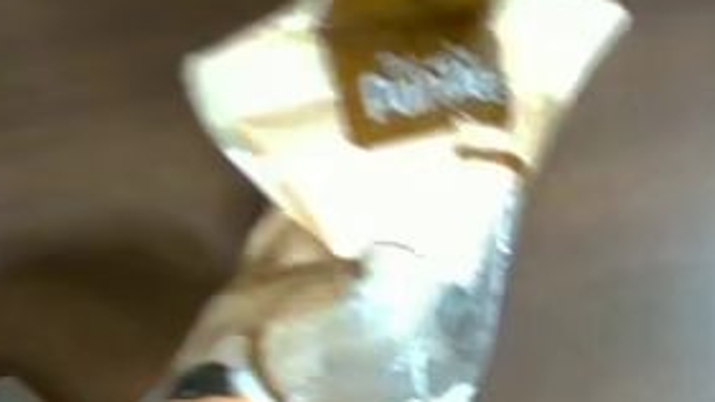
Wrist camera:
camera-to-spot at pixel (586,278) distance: 33 cm.
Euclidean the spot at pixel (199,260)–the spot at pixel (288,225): 4 cm.
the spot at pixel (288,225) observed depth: 30 cm.
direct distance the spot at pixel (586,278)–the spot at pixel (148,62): 19 cm.
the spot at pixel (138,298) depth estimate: 33 cm.
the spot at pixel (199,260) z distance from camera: 32 cm.
